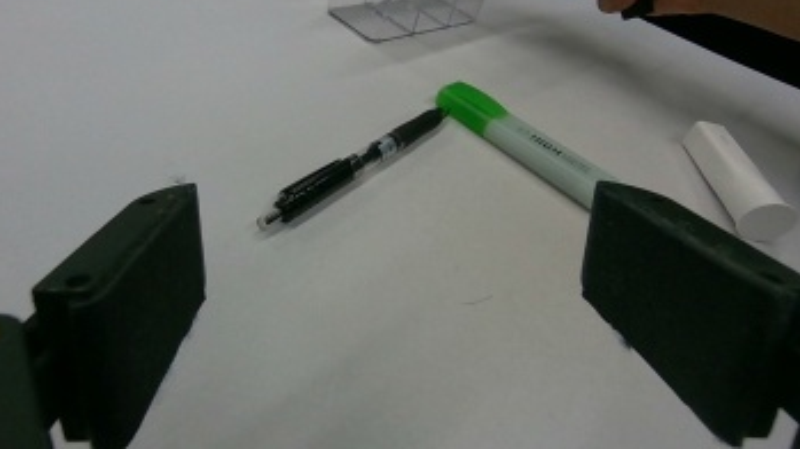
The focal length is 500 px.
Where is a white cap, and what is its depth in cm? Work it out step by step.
Location: (764, 216)
Opposite edges: (720, 196), (755, 166)
Span in the image = sqrt((755 - 720)^2 + (196 - 166)^2) = 46 px
Actual span ≈ 2.6 cm
Distance from the camera = focal length * actual span / span in the image = 500 * 2.6 / 46 = 28.3 cm
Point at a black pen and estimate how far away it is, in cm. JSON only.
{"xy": [326, 179], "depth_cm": 23.2}
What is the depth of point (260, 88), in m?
0.295
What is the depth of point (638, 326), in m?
0.084
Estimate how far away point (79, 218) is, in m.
0.198
